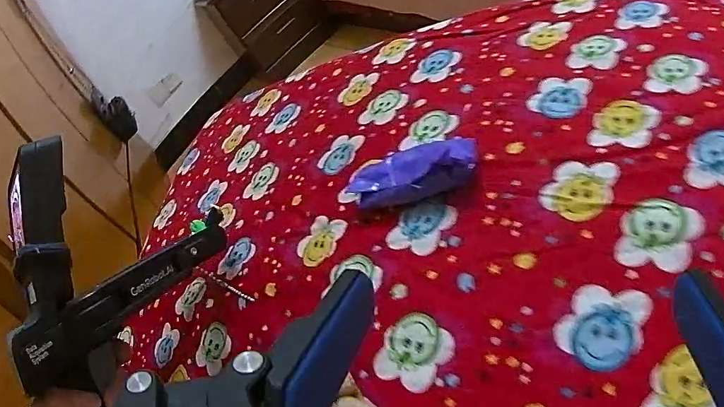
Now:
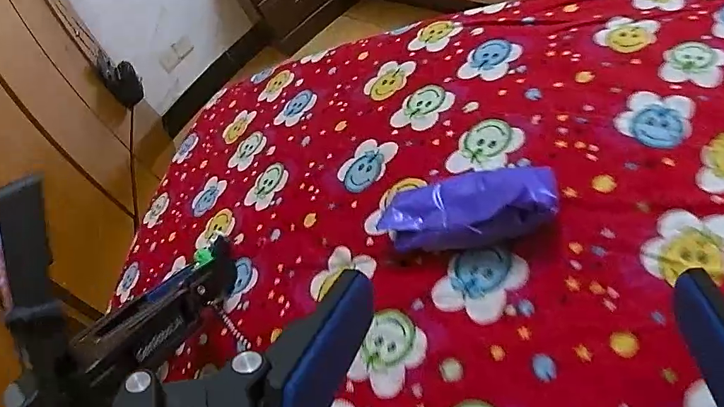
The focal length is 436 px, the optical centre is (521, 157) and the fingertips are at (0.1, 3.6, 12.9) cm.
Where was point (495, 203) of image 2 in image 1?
[427, 163]
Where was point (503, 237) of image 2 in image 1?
[438, 191]
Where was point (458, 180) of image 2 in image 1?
[405, 153]
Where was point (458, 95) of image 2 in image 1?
[410, 95]
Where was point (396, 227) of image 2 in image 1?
[359, 190]
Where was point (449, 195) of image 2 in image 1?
[397, 163]
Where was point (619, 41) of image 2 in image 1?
[537, 41]
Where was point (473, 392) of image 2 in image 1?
[414, 307]
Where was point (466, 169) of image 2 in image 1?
[412, 147]
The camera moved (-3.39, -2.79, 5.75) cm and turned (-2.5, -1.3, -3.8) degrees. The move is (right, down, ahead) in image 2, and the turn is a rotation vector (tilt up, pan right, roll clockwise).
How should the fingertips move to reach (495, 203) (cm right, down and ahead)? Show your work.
Match in image 1: (427, 163)
Lens distortion: small
Without the rotation = (427, 163) rotated by (2.5, 1.3, 3.8) degrees = (438, 138)
Shift in y = 138 - 203 = -65 px
Pixels from centre = 138 - 157 = -19 px
Depth = (focal length × move down - pixels from centre × move ahead) / shift = (436 × (-2.79) - (-19) × 5.75) / (-65) = (-1216.44 - (-109.25)) / (-65) = -1107.19 / (-65) = 17.0 cm
Right of the camera = (x - centre x) × depth / focal length = (495 - 521) × 17.0 / 436 = -1.0 cm
Down from the camera = (y - centre y) × depth / focal length = (203 - 157) × 17.0 / 436 = 1.8 cm
From the fingertips = (right, down, depth) - fingertips = (-1.0, 1.8, 17.0) - (0.1, 3.6, 12.9) = (-1.1, -1.8, 4.1) cm
If I closed now, would that point be between the fingertips? no
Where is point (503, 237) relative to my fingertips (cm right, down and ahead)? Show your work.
Match in image 1: (438, 191)
Lens distortion: small
Without the rotation = (438, 191) rotated by (2.5, 1.3, 3.8) degrees = (447, 167)
Shift in y = 167 - 237 = -70 px
Pixels from centre = 167 - 157 = 10 px
Depth = (focal length × move down - pixels from centre × move ahead) / shift = (436 × (-2.79) - 10 × 5.75) / (-70) = (-1216.44 - 57.5) / (-70) = -1273.94 / (-70) = 18.2 cm
Right of the camera = (x - centre x) × depth / focal length = (503 - 521) × 18.2 / 436 = -0.8 cm
Down from the camera = (y - centre y) × depth / focal length = (237 - 157) × 18.2 / 436 = 3.3 cm
From the fingertips = (right, down, depth) - fingertips = (-0.8, 3.3, 18.2) - (0.1, 3.6, 12.9) = (-0.9, -0.3, 5.3) cm
If I closed now, would that point be between the fingertips? no
